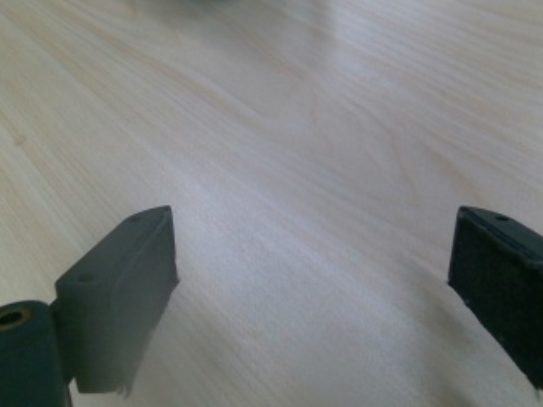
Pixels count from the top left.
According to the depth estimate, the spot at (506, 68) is 0.161 m from the camera.
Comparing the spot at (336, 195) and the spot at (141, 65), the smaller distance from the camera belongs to the spot at (336, 195).
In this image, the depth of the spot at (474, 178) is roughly 0.135 m.
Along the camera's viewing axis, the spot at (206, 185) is 0.145 m out.
